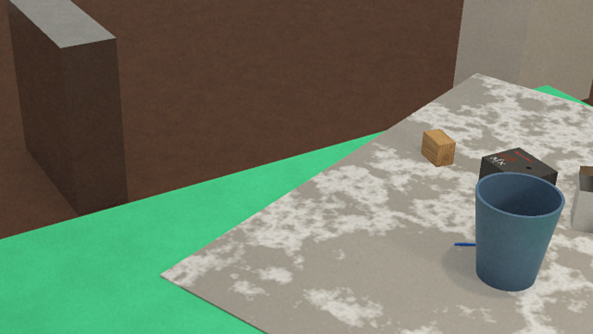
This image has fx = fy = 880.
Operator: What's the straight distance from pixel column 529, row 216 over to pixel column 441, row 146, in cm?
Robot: about 26.5 cm
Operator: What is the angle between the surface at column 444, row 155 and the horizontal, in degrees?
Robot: about 90°
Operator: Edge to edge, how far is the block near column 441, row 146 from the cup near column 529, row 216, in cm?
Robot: about 18.2 cm
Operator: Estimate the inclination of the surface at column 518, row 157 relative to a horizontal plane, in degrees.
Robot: about 0°
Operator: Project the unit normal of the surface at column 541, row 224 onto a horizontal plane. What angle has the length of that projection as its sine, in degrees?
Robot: about 82°
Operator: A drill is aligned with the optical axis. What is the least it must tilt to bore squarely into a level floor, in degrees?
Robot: about 61°
